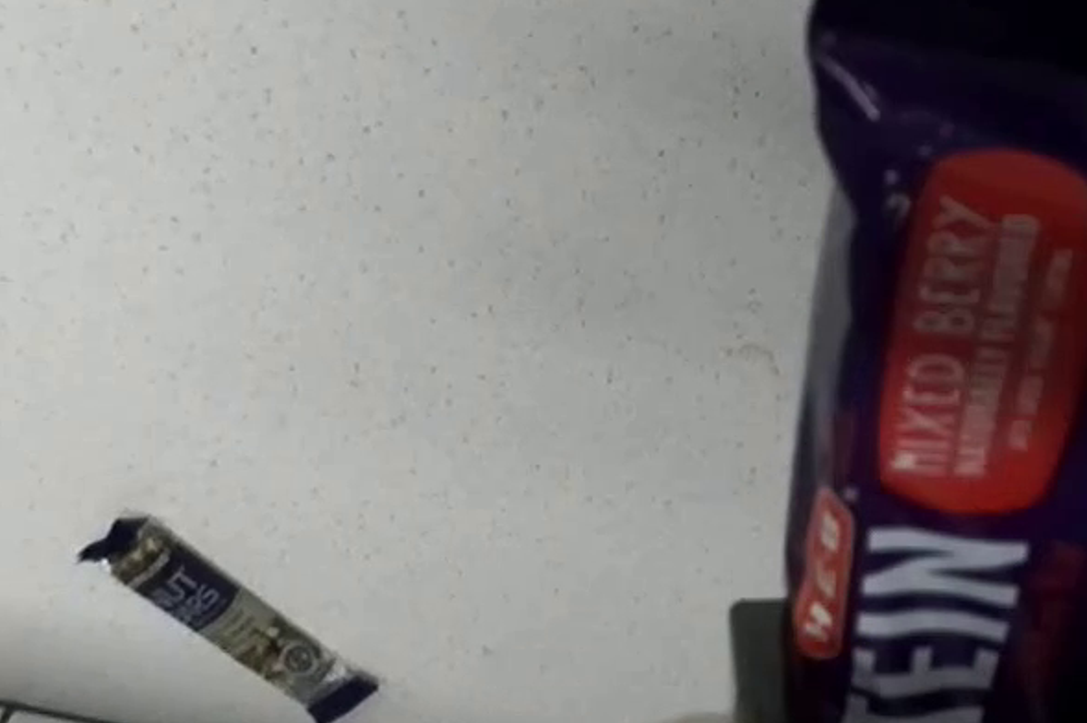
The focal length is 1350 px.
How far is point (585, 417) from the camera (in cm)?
63.3
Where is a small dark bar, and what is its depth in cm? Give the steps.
Location: (231, 620)
Opposite edges: (108, 532), (356, 706)
Size in pixels = √((356 − 108)² + (706 − 532)²) = 303 px
Actual size ≈ 16.1 cm
Depth = focal length × actual size ÷ size in pixels = 1350 × 16.1 ÷ 303 = 71.7 cm
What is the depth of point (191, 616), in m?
0.692
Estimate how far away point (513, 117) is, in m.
0.546
